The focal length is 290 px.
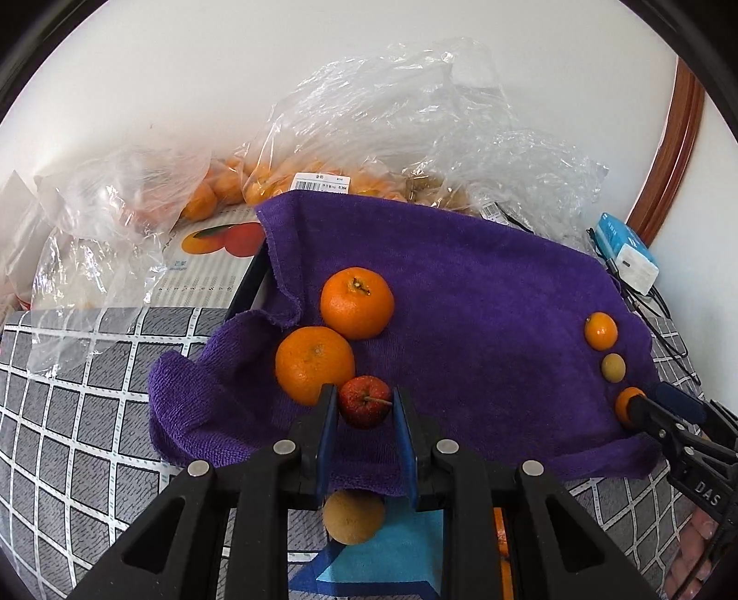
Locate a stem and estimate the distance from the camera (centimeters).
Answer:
[364,401], 10.9 centimeters

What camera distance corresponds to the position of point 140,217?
0.17 m

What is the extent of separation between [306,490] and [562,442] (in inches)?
6.41

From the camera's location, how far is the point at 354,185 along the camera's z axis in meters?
0.24

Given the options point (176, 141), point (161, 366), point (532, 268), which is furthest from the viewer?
point (176, 141)

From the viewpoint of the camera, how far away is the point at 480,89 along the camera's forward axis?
0.26m

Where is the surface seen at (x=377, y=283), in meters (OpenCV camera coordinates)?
(0.005, -0.009, 0.155)

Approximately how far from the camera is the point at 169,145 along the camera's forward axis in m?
0.27

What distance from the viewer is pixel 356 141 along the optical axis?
26.7 cm

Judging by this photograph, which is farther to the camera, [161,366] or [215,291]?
[215,291]

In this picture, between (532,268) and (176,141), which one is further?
(176,141)

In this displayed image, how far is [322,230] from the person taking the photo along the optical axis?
22.1 cm

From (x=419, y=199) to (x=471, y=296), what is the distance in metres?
0.12

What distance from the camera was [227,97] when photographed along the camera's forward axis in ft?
0.81

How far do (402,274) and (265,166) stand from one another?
177 millimetres

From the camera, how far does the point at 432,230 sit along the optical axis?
0.23 metres

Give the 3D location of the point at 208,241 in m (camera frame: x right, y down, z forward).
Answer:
(-0.143, -0.054, 0.223)

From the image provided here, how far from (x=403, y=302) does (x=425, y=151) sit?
0.20 m

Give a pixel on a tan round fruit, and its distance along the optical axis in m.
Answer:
(352, 516), 0.087 m
